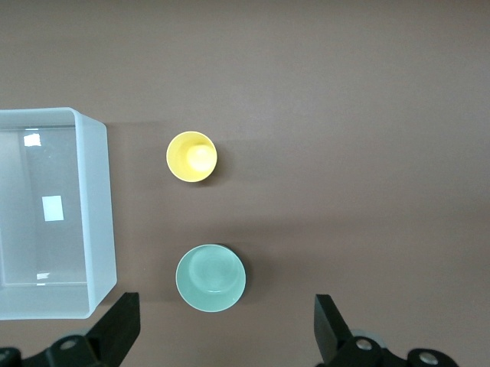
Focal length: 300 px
The physical width of the bowl located at [210, 274] comes out to 0.122 metres.
